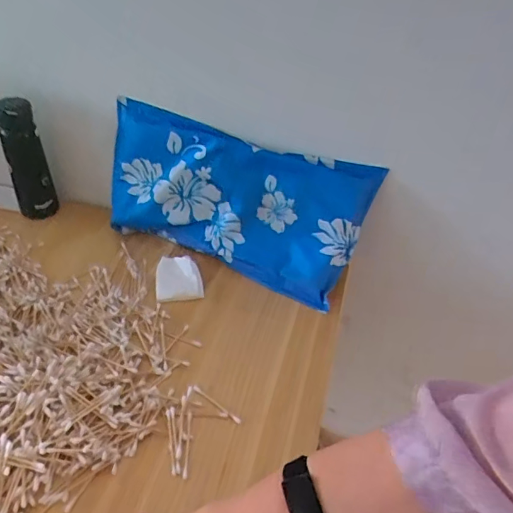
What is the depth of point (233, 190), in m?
0.632
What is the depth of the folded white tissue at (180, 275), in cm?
66.7
